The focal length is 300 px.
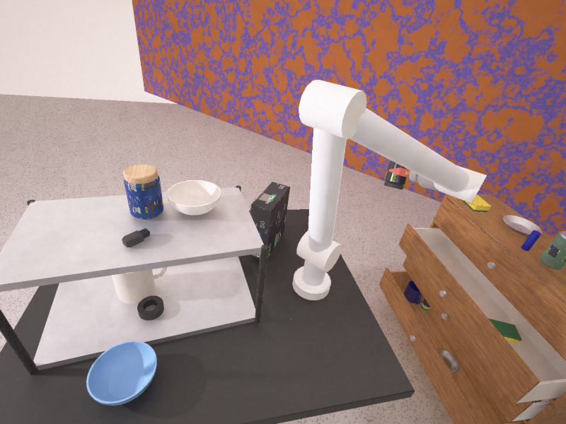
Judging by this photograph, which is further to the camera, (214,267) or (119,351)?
(214,267)

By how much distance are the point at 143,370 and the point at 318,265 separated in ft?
1.450

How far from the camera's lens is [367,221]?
2544 millimetres

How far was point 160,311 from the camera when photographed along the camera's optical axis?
701 millimetres

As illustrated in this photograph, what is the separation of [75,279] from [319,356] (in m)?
0.517

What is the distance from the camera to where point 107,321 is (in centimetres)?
67.8

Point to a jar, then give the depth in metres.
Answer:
(143, 191), 0.599 metres

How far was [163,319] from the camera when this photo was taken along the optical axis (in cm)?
70.0

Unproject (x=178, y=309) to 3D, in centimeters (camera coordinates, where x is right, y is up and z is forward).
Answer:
(-25.5, -23.7, 72.7)

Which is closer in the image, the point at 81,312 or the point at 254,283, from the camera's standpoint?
the point at 81,312

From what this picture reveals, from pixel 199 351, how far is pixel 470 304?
3.166 feet

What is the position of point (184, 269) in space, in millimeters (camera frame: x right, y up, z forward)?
(-277, -162, 836)

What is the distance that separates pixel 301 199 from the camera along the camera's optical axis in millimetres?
2728

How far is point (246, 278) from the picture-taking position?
0.853 metres

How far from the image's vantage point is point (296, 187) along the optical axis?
9.538ft

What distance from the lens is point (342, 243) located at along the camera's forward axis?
225.4 cm

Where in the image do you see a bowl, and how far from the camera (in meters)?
[194,196], 0.719 meters

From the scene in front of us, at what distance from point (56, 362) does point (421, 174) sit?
87.3 cm

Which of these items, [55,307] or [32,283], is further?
[55,307]
